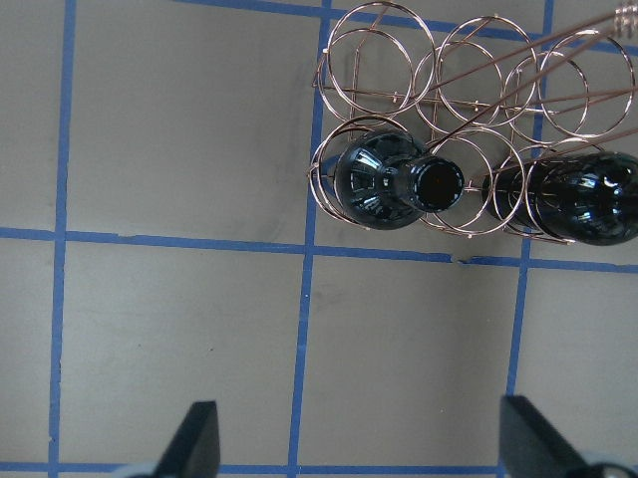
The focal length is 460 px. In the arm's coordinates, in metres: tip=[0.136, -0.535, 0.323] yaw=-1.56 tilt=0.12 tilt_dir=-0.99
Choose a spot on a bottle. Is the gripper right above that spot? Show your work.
Bottle: pixel (391, 181)
Going straight down, the gripper lands at: (302, 287)
Offset right in the picture: about 0.044 m
Offset up in the picture: about 0.090 m
Picture right, in the arm's axes = (cos(yaw), sin(yaw)) = (cos(-1.56), sin(-1.56)) = (0.011, -1.000)
Picture up, in the arm's axes = (-sin(yaw), cos(yaw)) = (1.000, 0.011)
Move = offset right * picture right + offset up * picture up = 0.044 * (0.011, -1.000) + 0.090 * (1.000, 0.011) = (0.090, -0.043) m
Goal = tip + move = (0.136, -0.535) + (0.090, -0.043) = (0.226, -0.578) m
Distance to move = sqrt(0.090^2 + (-0.043)^2) = 0.100 m
Lined up (within 0.02 m)? 0.100 >= 0.02, so no
